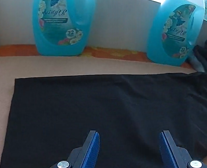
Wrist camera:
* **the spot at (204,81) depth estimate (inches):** 14.1
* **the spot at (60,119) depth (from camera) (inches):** 9.3
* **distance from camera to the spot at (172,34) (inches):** 16.4
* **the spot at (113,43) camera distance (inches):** 19.8
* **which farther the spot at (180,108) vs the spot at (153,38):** spot at (153,38)
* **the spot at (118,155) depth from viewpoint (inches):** 7.7
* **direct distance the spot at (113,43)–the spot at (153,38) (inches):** 5.1
